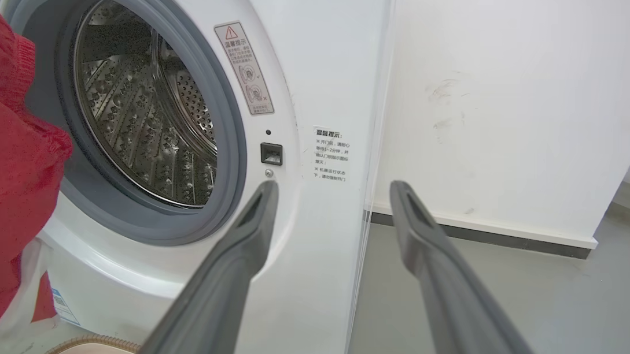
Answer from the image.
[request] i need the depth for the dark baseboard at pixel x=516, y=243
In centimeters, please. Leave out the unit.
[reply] 86.5
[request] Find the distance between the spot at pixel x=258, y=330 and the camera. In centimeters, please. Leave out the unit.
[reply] 41.0
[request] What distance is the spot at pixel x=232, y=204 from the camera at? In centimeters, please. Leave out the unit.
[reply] 33.9
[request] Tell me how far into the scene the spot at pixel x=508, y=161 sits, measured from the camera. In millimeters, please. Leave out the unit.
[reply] 777
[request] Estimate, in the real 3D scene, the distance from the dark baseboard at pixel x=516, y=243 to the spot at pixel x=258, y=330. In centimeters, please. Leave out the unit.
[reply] 85.5
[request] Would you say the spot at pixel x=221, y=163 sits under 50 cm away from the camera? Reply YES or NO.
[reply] YES
